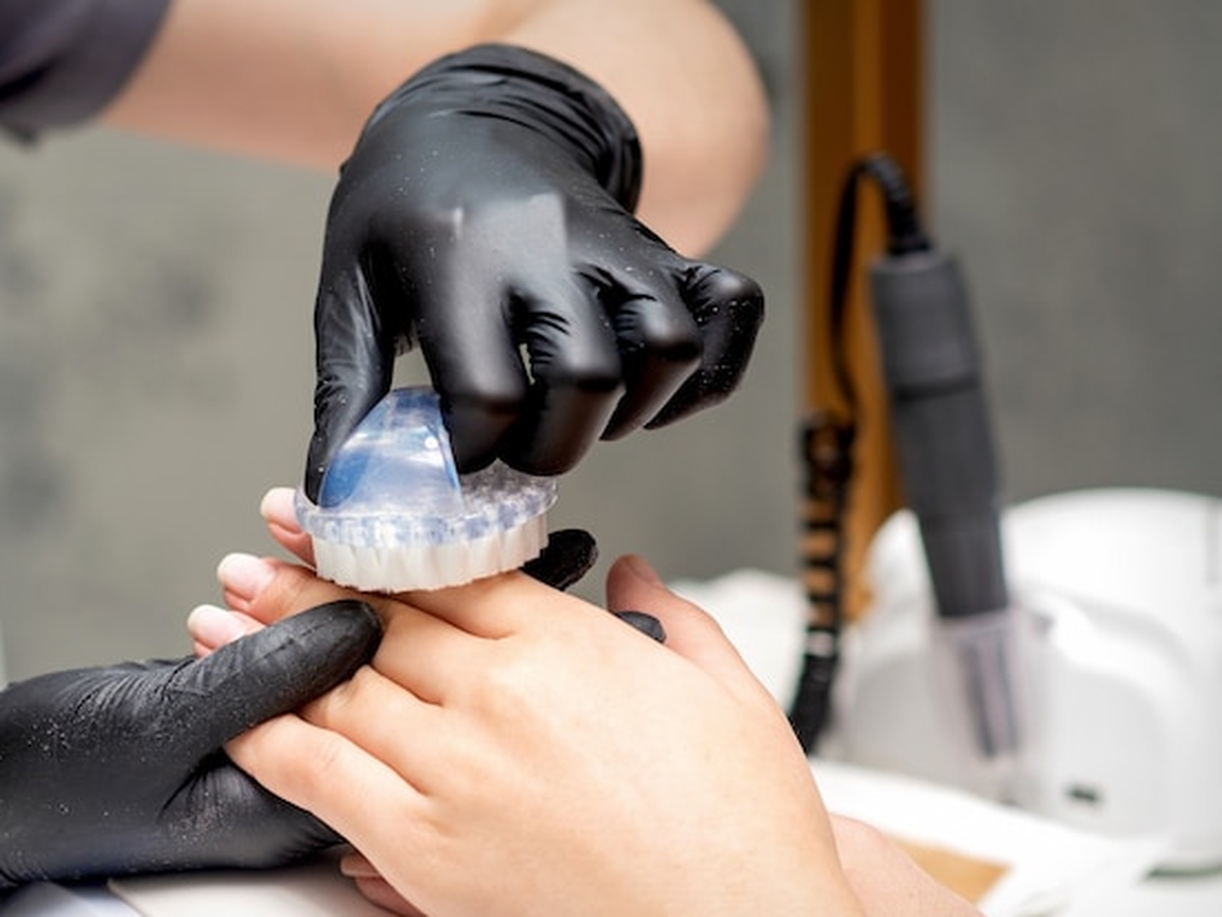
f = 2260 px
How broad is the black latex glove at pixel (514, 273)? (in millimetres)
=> 110 millimeters.
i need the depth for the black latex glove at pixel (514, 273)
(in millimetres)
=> 567 millimeters.
